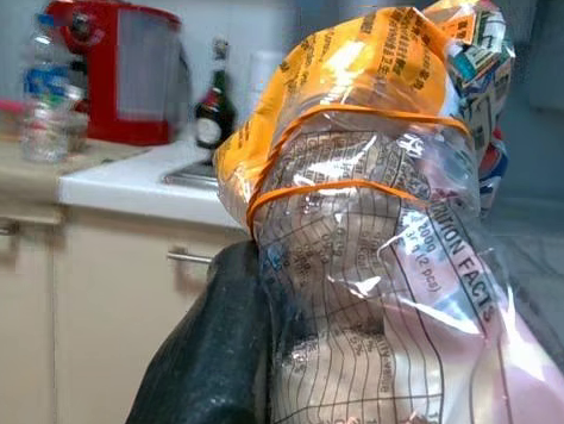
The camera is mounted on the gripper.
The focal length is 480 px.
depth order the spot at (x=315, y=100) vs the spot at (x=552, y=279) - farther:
The spot at (x=552, y=279)
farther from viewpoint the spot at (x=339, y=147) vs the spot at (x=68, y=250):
The spot at (x=68, y=250)
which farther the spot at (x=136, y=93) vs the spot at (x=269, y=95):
The spot at (x=136, y=93)
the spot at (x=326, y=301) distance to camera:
2.6 in
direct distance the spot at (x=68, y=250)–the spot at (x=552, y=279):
23.5 in
